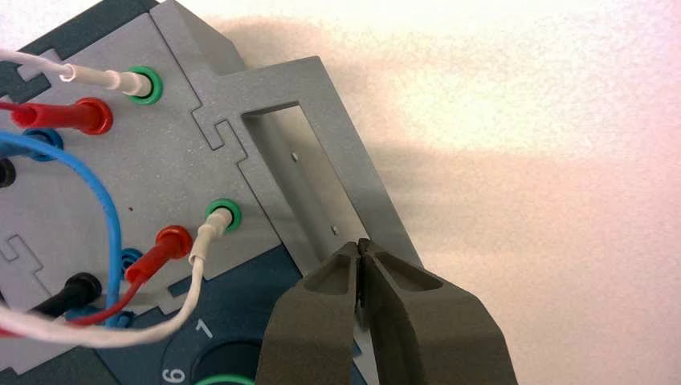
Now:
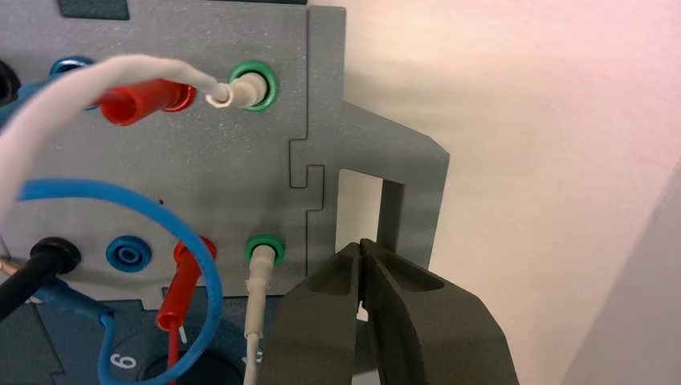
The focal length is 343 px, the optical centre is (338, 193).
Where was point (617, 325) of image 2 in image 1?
out of view
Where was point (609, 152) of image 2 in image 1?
out of view
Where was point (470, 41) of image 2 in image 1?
[585, 148]
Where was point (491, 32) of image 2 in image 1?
[601, 142]
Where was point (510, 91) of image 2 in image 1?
[619, 187]
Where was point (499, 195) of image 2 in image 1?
[614, 275]
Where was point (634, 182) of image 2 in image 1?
out of view
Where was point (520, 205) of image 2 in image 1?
[634, 286]
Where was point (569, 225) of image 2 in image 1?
out of view
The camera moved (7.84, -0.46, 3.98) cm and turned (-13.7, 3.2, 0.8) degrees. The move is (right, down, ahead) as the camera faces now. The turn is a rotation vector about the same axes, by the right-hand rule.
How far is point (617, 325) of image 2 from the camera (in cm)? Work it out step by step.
Same point in image 1: out of view, so can't triangulate
Depth by eye ≈ 27.1 cm
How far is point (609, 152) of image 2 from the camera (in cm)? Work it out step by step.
Same point in image 1: out of view, so can't triangulate
Depth by eye ≈ 20.6 cm
